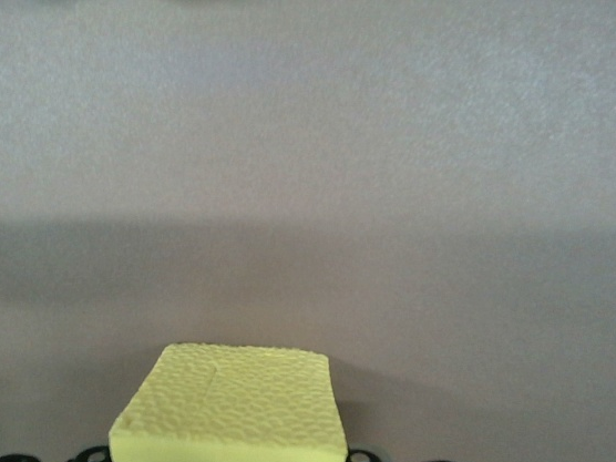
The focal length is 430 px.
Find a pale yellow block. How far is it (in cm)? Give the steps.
Position in the image: (221, 409)
Opposite edges: (128, 406), (339, 418)
Span in pixels = sqrt((339 - 128)^2 + (418 - 406)^2) = 211 px
True span ≈ 5.8 cm
Distance = focal length * true span / span in pixels = 430 * 5.8 / 211 = 11.8 cm
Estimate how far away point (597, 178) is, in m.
0.13
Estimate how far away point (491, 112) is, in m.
0.13
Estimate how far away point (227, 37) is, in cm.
13.4
